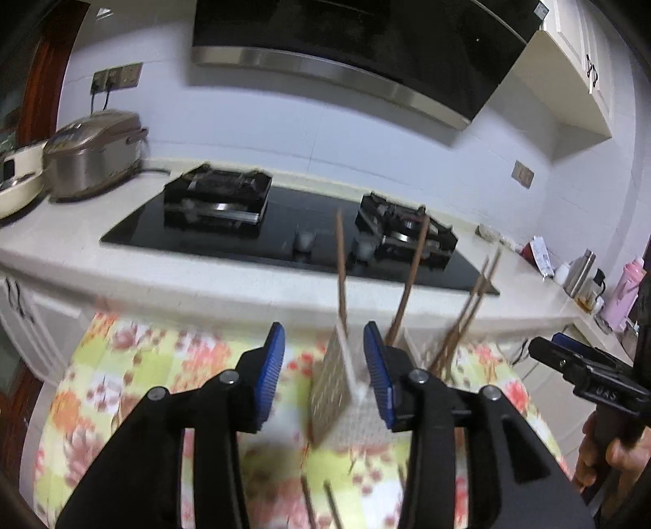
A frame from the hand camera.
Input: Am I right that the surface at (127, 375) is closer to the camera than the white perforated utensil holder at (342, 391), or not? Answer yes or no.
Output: No.
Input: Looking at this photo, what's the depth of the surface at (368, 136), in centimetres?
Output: ~75.1 centimetres.
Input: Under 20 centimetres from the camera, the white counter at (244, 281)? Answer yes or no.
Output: No.
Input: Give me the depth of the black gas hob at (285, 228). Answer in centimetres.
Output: ~47.1 centimetres.
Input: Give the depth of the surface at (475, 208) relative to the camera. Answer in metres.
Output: ~0.950 metres.
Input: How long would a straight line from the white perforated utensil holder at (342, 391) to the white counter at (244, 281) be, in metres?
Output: ~0.196 metres.
